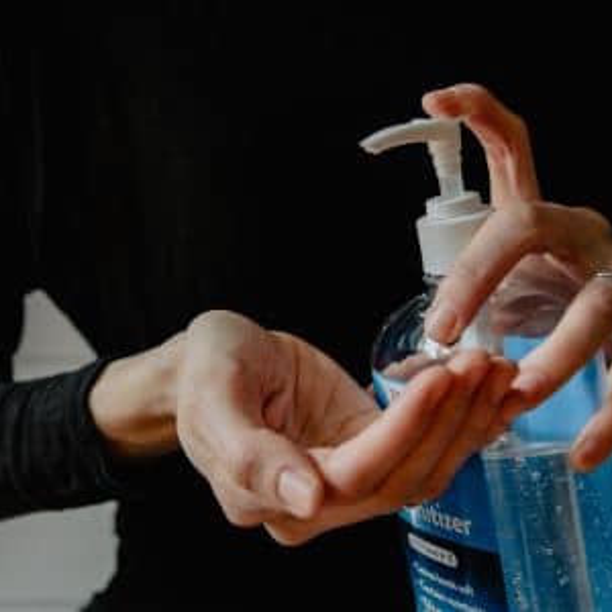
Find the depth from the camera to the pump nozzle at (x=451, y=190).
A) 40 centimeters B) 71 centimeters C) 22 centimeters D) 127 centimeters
B
